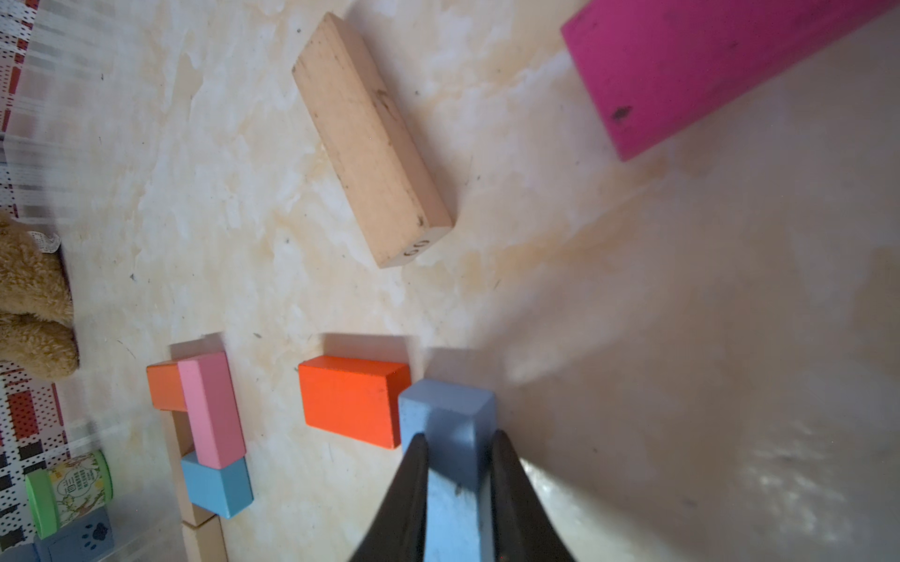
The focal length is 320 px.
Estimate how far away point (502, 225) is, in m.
0.093
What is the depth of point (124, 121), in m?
0.232
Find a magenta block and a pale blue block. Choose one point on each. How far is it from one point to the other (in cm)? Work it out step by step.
Magenta block: pixel (204, 373), depth ≈ 17.9 cm
Pale blue block: pixel (220, 490), depth ≈ 18.3 cm
Offset across the image ≈ 6.5 cm
Depth offset = 18.3 - 17.9 = 0.4 cm
Total distance = √(offset across the image² + depth offset²) = √(6.5² + 0.4²) = 6.5 cm
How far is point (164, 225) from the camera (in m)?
0.216
